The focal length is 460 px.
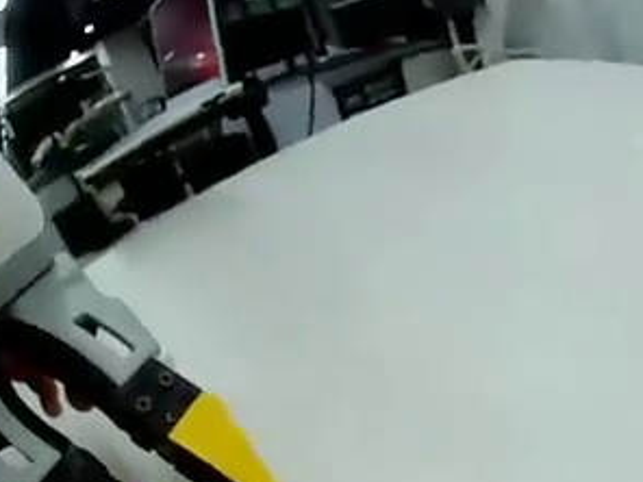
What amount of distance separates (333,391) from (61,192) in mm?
3549

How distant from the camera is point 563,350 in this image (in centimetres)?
17.8

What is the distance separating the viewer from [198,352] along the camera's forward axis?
26.4 centimetres

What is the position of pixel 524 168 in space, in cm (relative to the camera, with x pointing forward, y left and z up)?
(37.3, -17.4, 7.1)

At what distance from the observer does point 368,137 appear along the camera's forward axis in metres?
0.602

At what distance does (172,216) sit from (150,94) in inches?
160.82

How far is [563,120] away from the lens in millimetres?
484

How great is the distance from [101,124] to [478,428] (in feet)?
12.648

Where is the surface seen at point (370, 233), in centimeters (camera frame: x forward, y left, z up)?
(33.6, -3.5, 0.6)

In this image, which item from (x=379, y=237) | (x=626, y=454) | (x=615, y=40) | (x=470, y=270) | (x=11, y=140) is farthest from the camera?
(x=11, y=140)

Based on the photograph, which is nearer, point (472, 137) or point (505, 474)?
point (505, 474)

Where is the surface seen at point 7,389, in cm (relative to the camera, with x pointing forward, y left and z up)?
(13.0, 11.3, -4.6)

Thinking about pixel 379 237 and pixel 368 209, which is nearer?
pixel 379 237

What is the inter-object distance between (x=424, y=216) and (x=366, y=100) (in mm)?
1950

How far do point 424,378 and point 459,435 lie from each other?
0.036 meters

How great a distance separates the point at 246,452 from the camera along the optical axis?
0.129 meters

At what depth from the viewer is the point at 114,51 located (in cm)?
386.4

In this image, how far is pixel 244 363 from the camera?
0.789ft

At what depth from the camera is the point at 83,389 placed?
0.150 m

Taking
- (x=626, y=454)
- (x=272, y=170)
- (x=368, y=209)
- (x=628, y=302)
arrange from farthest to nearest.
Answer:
(x=272, y=170) → (x=368, y=209) → (x=628, y=302) → (x=626, y=454)

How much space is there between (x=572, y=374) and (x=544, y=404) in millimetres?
21

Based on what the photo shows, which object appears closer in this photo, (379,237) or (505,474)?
(505,474)

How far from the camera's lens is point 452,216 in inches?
12.71
